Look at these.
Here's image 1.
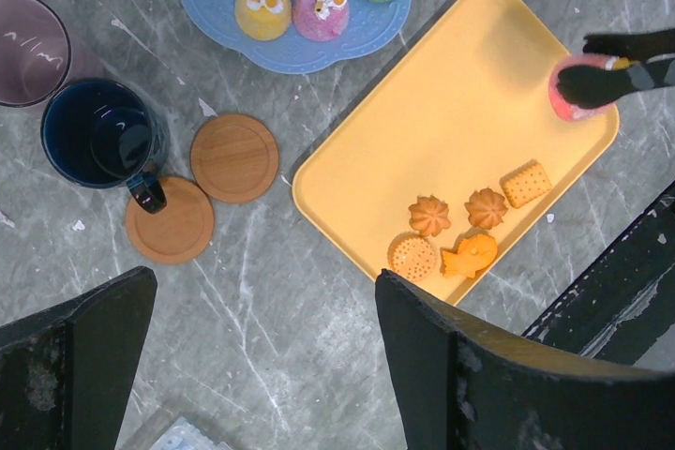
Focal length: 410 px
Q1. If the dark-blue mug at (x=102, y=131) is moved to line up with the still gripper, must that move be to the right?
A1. yes

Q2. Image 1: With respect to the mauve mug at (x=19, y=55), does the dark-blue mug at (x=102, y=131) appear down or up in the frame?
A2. down

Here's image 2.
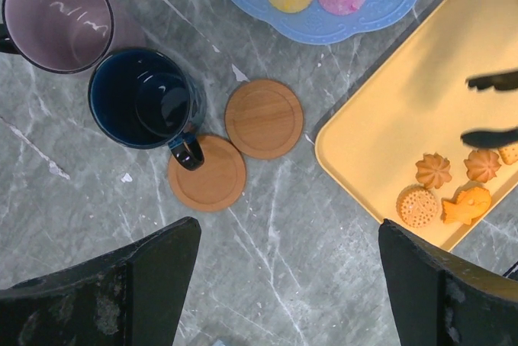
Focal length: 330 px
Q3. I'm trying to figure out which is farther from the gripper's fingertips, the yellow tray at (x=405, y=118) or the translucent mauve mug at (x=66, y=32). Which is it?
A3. translucent mauve mug

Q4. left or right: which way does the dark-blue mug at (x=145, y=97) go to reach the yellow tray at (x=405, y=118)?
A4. right

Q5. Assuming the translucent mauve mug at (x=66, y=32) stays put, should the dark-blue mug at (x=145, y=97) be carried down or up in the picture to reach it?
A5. up

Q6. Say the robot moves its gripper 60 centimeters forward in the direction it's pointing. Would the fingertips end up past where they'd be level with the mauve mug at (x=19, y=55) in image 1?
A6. yes

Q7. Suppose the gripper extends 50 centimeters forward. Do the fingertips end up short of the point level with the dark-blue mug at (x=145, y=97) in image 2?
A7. no

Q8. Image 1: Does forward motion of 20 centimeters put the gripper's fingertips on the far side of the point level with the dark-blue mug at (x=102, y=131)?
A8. no

